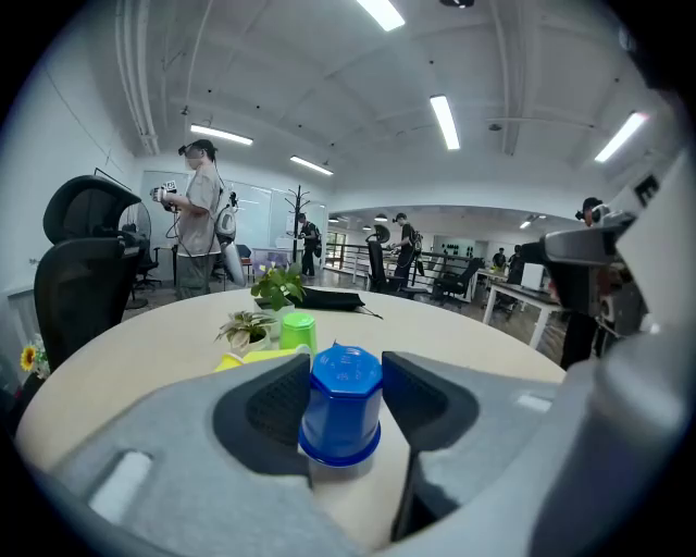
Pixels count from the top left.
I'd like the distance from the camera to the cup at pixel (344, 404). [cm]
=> 7.4
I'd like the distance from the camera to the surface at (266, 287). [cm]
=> 27.0
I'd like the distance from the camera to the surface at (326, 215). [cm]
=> 543.4
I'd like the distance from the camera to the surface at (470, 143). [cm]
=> 249.8
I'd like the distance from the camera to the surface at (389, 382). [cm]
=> 8.3
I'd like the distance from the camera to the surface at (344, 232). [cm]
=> 558.9
